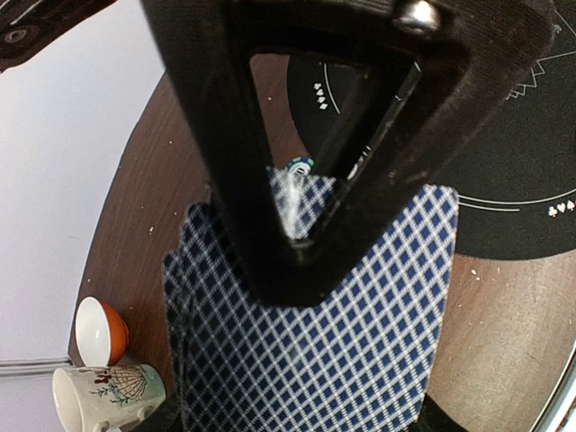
<question>Distance of the spot at (163, 386) from the lens?</question>
<answer>It's about 35.3 cm away.</answer>
<question>What margin of depth does the spot at (88, 42) have over the spot at (248, 418)?</question>
<answer>Looks like 30.3 cm.</answer>
<question>From the camera's point of view, is the spot at (115, 388) more than 50 cm away? (Y/N)</question>
<answer>N</answer>
<question>What is the depth value of the spot at (202, 223)?</question>
<answer>6.1 cm, roughly.</answer>
